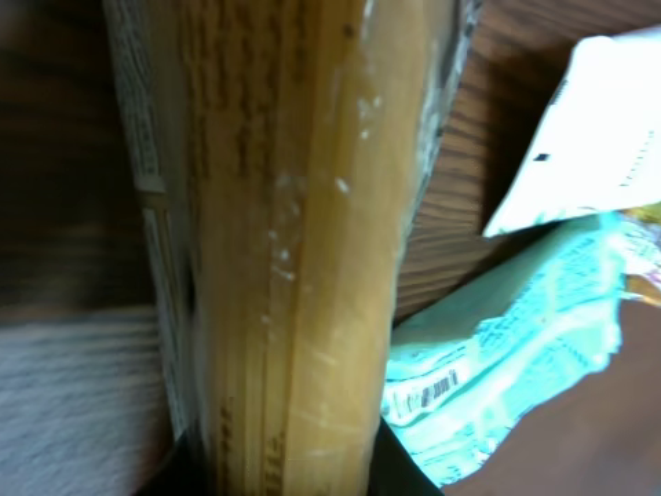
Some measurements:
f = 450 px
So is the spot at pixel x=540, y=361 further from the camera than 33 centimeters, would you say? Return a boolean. False
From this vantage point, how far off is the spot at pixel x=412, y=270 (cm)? 16.3 centimeters.
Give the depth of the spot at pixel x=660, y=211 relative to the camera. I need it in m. 0.195 meters.
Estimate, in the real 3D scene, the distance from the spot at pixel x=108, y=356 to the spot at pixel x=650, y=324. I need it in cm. 35.9 centimeters.
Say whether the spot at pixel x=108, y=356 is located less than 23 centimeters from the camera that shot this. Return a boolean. True
